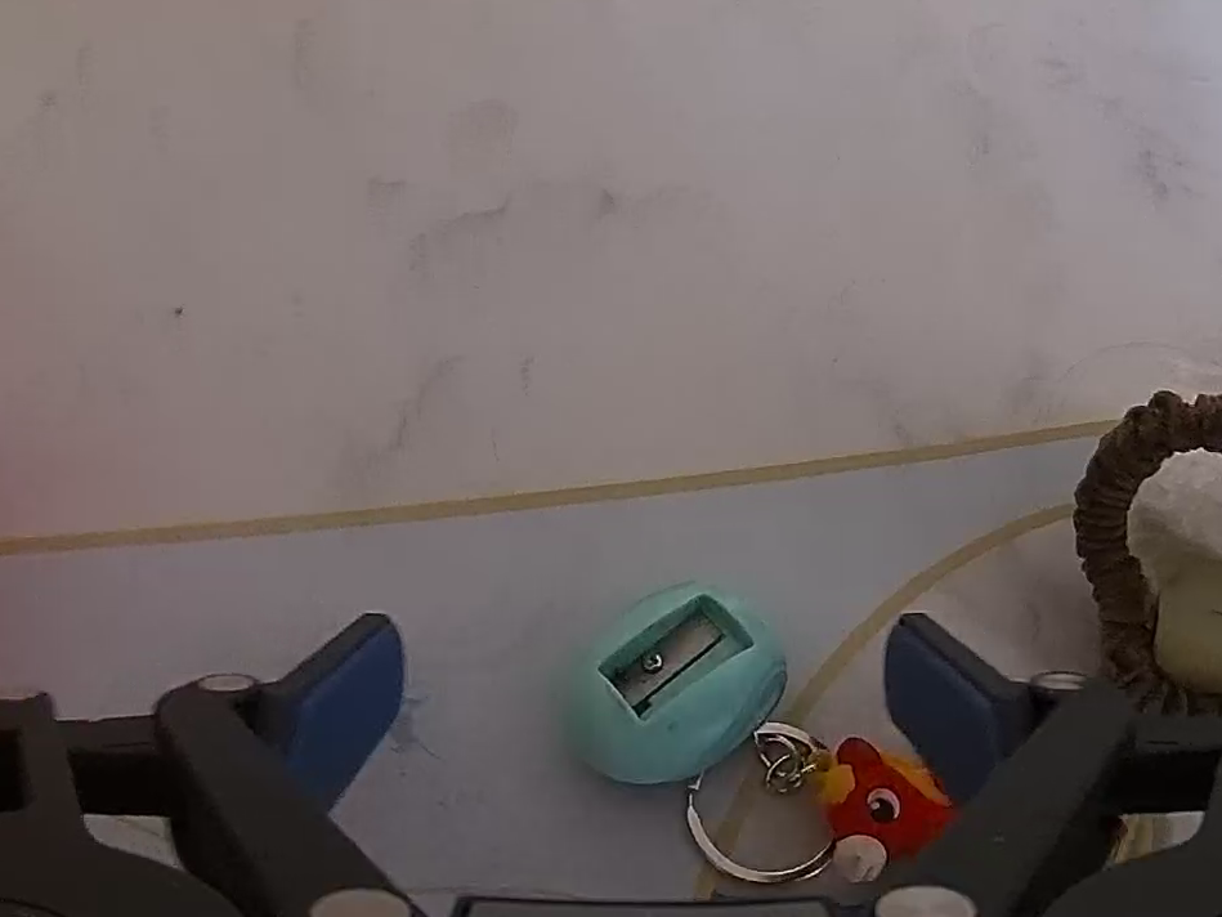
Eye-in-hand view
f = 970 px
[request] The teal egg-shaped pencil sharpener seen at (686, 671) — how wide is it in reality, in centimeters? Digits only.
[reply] 3.7
